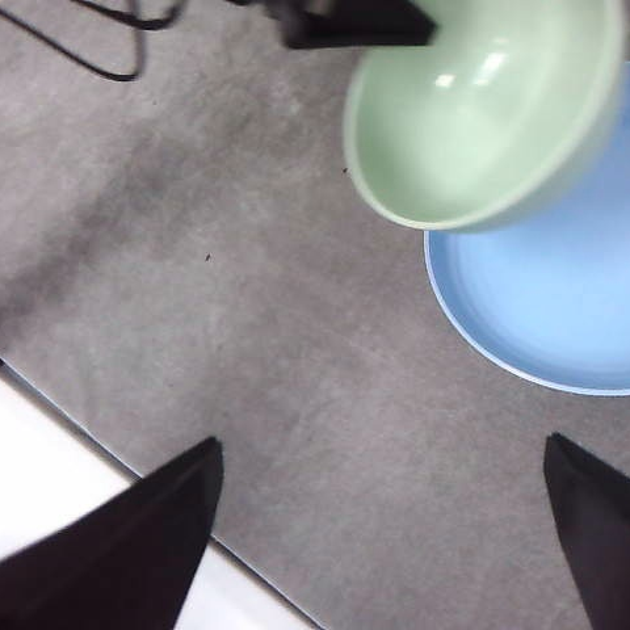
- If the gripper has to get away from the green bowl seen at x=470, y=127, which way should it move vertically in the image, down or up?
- Down
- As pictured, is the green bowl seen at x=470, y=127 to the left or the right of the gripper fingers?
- Right
